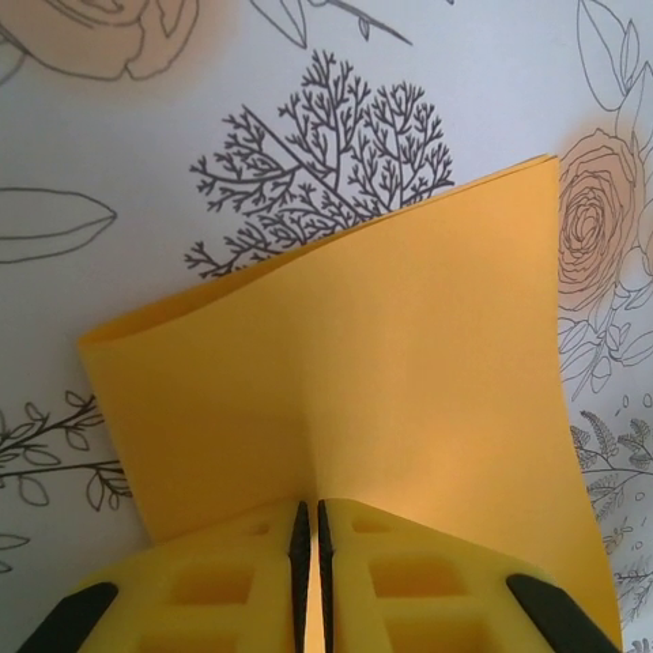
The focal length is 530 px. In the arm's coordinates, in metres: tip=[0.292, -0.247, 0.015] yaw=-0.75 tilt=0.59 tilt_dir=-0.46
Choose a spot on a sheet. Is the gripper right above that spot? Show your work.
Sheet: at (378, 381)
Going straight down, the gripper lands at: (308, 518)
Gap right in the picture ~ 0.014 m
Gap up in the picture ~ 0.024 m
Picture right, in the arm's axes = (cos(yaw), sin(yaw)) = (cos(-0.75), sin(-0.75)) = (0.732, -0.682)
Picture up, in the arm's axes = (-sin(yaw), cos(yaw)) = (0.682, 0.732)
Move = gap right * picture right + gap up * picture up = 0.014 * (0.732, -0.682) + 0.024 * (0.682, 0.732) = (0.027, 0.008) m
Goal = tip + move = (0.292, -0.247) + (0.027, 0.008) = (0.319, -0.239) m
Distance to move = sqrt(0.027**2 + 0.008**2) = 0.028 m
Lined up (within 0.02 m)? 0.028 >= 0.02, so no
